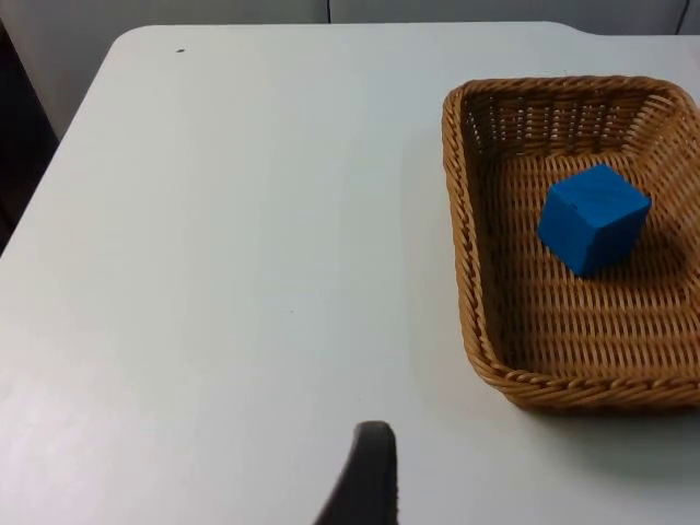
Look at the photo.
the blue cube real width (cm)	7.6
point-to-point distance the blue cube @ (594, 213)–the basket @ (558, 339) (cm)	8.9
